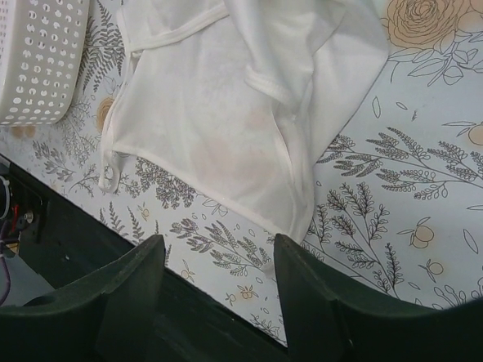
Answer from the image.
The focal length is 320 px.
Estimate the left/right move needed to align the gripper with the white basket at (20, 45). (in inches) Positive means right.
-7.2
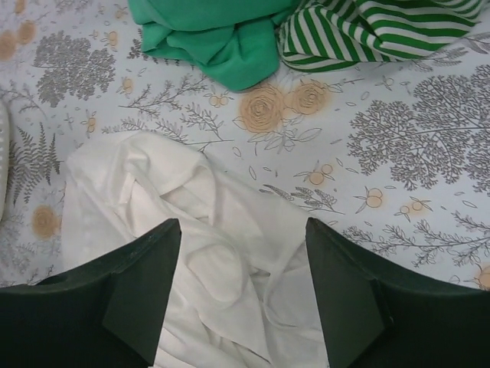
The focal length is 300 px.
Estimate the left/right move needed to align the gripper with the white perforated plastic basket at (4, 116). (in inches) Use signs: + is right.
-11.6
